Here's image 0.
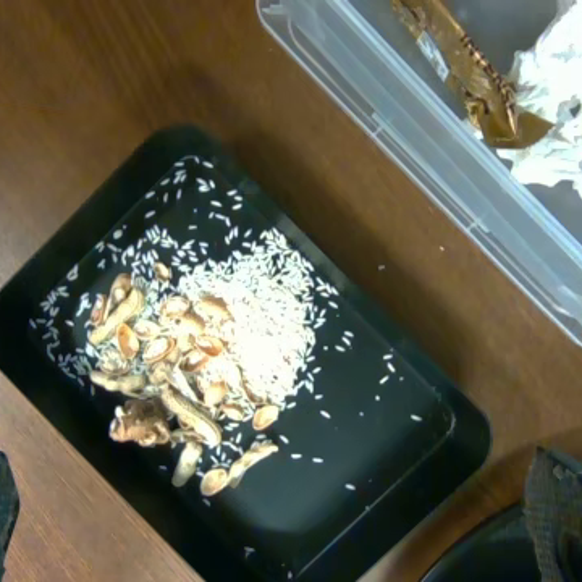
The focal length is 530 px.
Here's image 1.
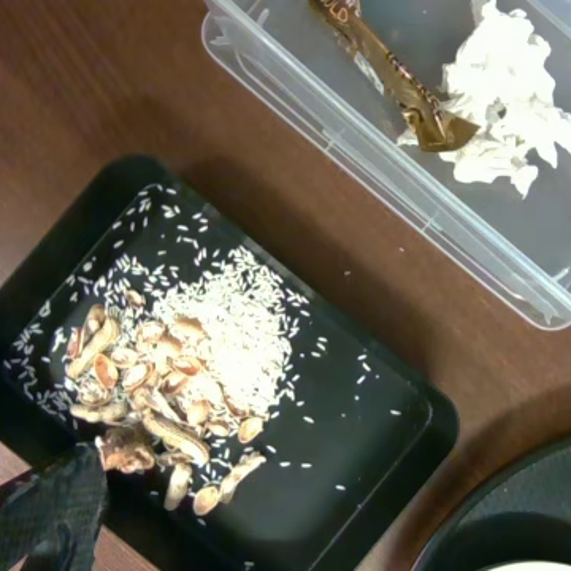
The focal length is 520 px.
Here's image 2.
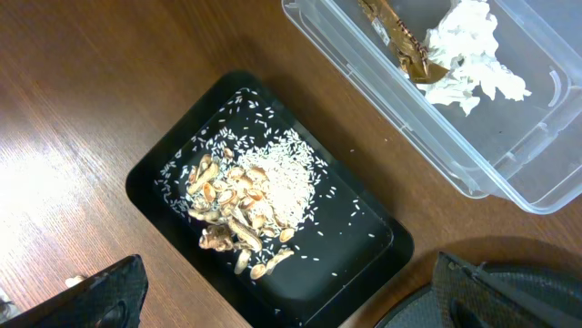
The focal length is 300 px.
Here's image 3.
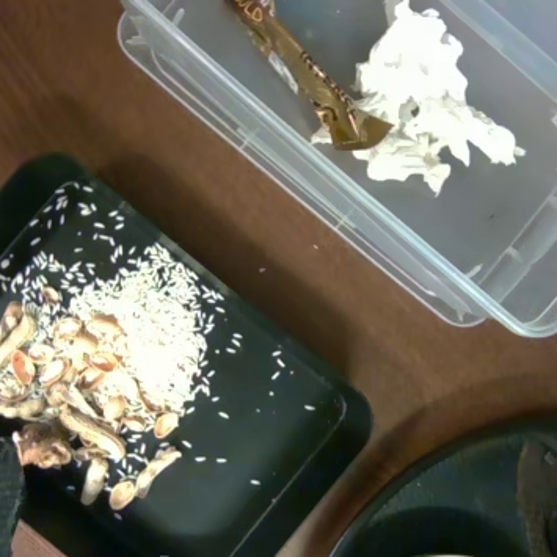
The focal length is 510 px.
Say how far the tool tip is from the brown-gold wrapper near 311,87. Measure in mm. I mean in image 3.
278
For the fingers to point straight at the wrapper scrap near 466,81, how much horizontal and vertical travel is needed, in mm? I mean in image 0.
right 110 / up 50
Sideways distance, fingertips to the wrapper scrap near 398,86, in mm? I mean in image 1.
right 24
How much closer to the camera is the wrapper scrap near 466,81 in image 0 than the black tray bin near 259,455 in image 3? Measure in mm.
48
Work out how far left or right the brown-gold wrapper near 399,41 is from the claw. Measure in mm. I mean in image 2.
right 108
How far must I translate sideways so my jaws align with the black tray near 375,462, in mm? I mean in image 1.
right 11
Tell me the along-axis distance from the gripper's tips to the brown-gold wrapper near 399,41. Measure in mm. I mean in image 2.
251
